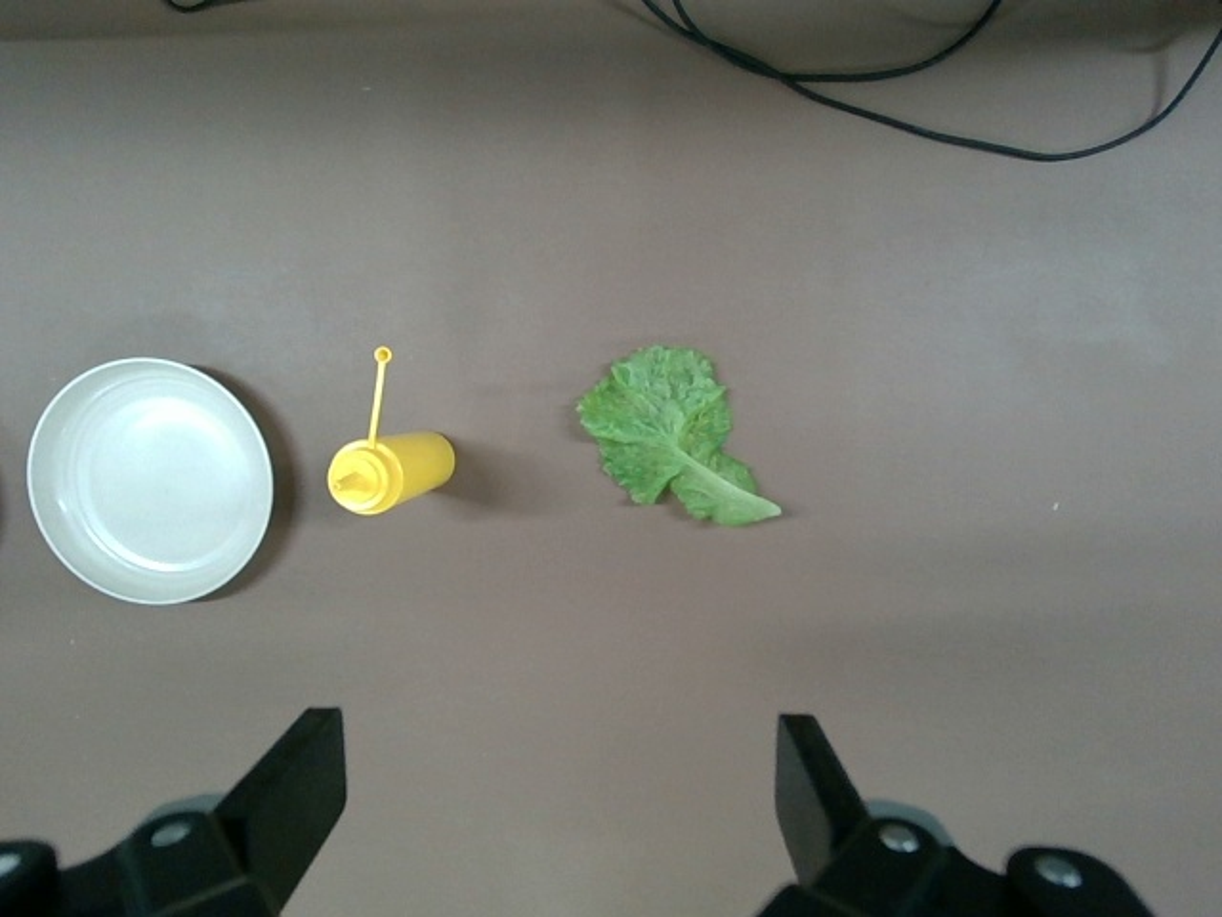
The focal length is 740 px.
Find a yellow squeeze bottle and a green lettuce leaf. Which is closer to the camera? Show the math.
Yellow squeeze bottle: at (375, 472), depth ≈ 45.2 cm
Green lettuce leaf: at (655, 415), depth ≈ 57.6 cm
Depths: 45.2 < 57.6
Answer: yellow squeeze bottle
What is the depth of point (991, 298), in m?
0.580
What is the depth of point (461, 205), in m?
0.584
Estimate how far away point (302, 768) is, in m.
0.130
